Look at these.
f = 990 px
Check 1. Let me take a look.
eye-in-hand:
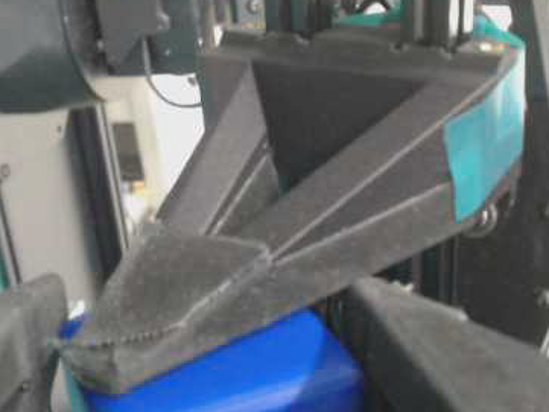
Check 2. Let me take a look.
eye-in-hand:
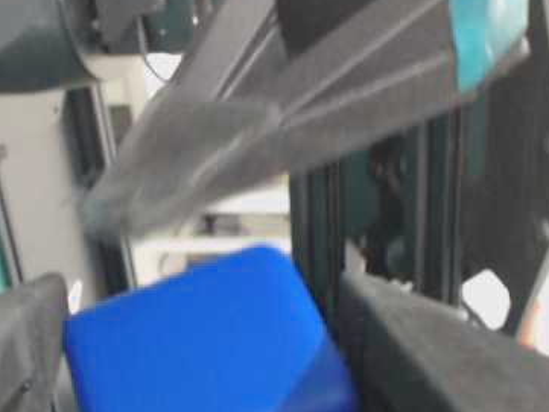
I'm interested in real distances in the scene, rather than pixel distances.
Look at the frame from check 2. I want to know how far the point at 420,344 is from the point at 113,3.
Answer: Roughly 0.449 metres
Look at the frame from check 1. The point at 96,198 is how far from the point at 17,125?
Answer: Roughly 0.140 metres
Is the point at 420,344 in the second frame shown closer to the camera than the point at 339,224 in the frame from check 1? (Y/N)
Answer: Y
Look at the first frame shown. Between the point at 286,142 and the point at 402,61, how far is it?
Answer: Roughly 0.027 metres
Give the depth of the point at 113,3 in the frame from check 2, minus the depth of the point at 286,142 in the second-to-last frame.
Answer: 0.341 metres
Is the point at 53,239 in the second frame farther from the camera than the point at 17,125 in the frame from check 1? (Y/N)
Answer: Y
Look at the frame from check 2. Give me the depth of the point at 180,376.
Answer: Roughly 0.142 metres
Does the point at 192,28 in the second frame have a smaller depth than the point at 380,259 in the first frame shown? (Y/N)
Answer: N
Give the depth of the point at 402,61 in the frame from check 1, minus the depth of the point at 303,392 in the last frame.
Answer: 0.047 metres
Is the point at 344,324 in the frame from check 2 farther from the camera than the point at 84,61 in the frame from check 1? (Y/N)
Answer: N
